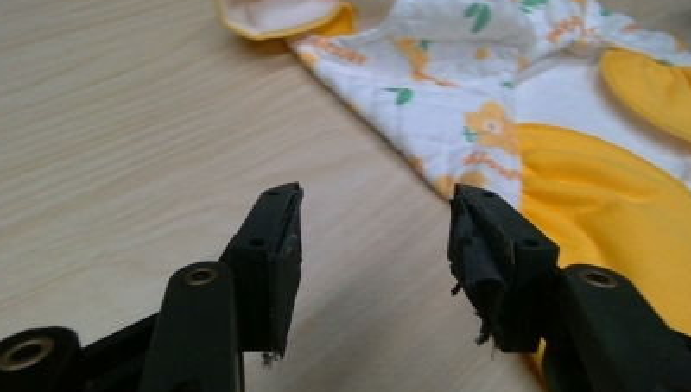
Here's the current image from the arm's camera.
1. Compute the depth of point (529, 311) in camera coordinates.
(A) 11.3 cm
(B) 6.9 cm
B
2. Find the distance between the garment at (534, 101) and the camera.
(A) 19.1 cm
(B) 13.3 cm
A
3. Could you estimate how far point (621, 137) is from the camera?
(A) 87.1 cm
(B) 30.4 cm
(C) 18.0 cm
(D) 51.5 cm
C
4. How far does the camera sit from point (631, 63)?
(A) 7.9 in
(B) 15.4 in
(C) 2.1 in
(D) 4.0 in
A
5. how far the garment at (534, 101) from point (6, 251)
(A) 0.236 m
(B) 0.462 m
A
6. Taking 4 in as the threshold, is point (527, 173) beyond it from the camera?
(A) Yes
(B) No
A
